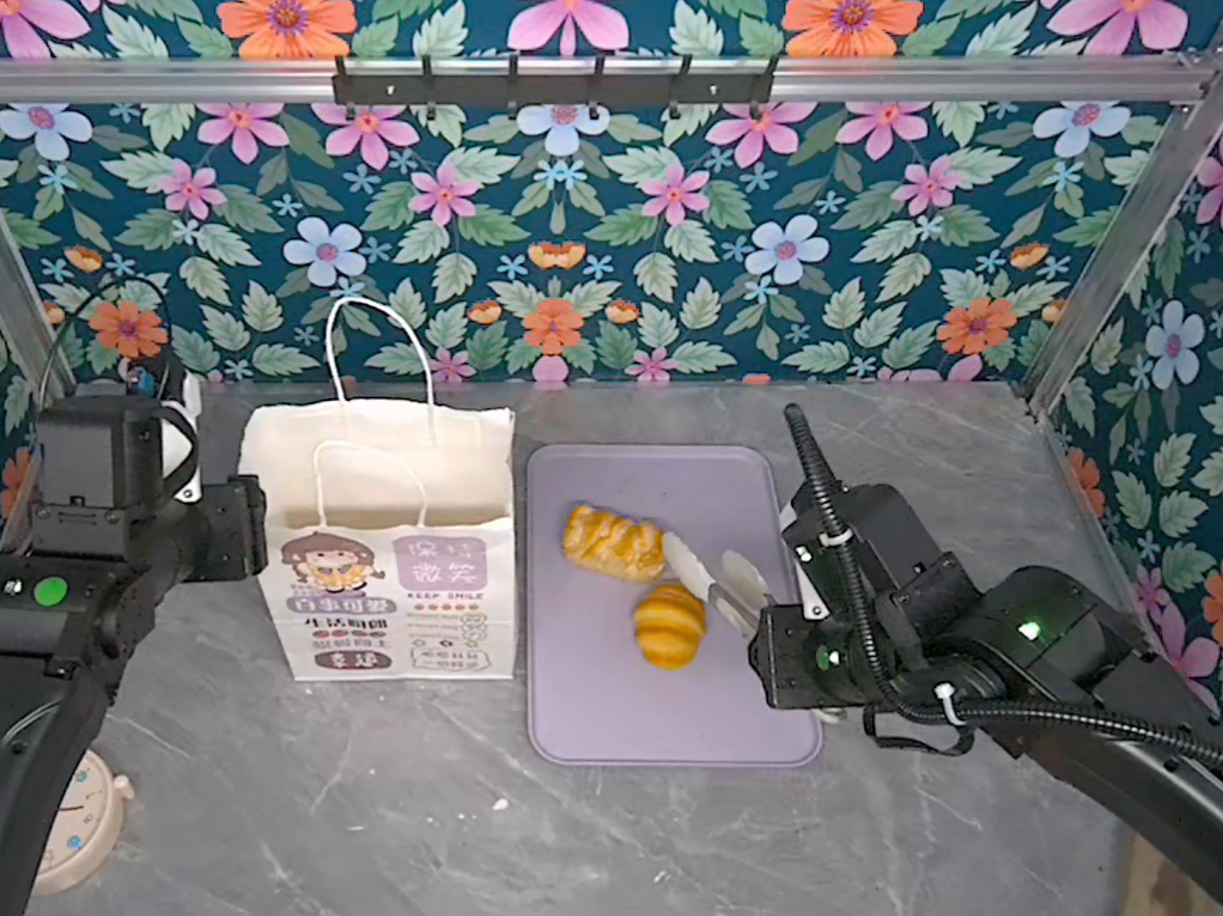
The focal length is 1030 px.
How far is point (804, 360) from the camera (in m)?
1.240
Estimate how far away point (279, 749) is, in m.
0.953
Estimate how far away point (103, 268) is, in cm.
114.0
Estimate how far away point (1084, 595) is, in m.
0.504
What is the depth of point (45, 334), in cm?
120.1
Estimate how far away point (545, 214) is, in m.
1.096
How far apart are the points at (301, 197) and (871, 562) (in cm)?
74.2
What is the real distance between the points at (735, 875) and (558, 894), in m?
0.153
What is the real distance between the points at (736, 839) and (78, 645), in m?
0.626
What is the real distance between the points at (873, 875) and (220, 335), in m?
0.887
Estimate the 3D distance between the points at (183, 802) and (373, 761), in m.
0.173
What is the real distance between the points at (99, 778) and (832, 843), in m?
0.643
